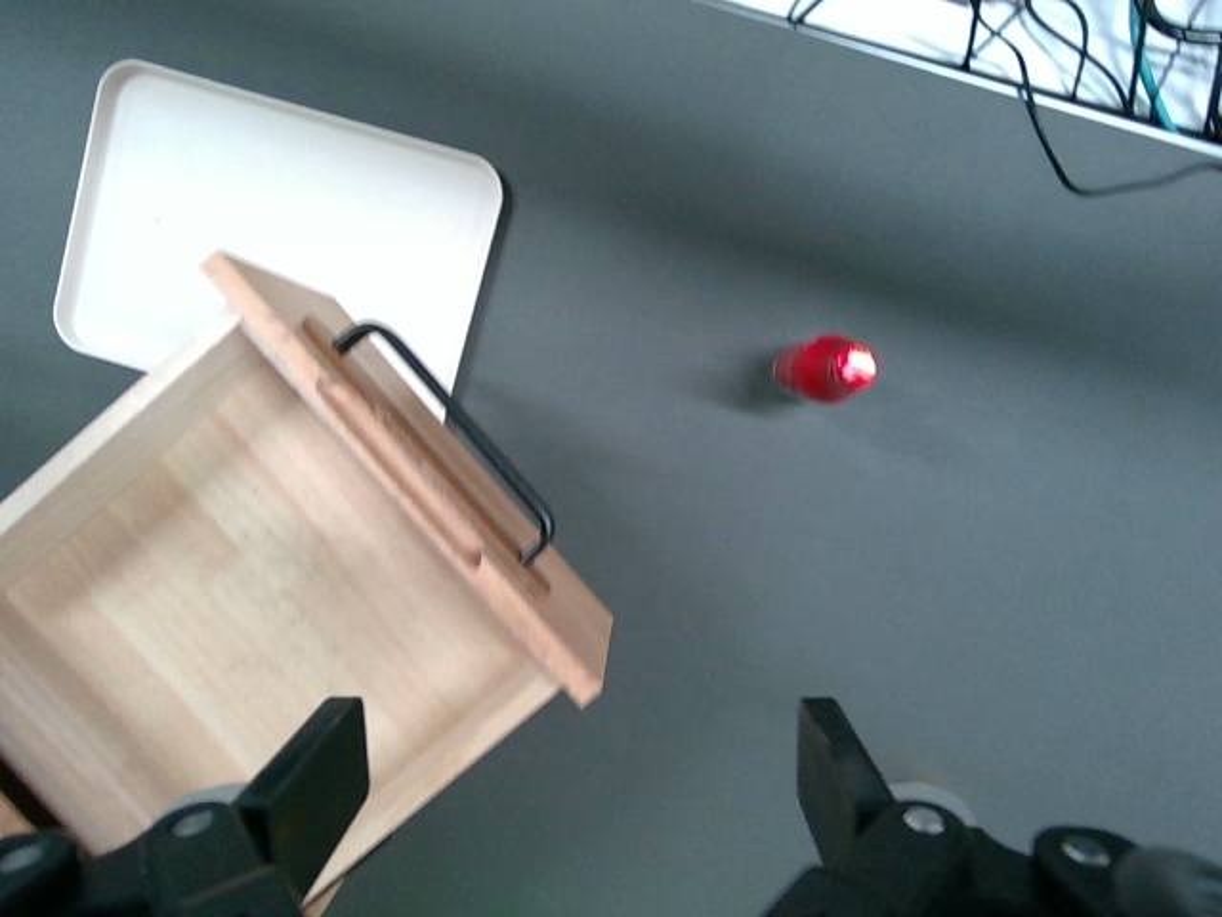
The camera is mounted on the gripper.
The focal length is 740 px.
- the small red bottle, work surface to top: 7.6 in
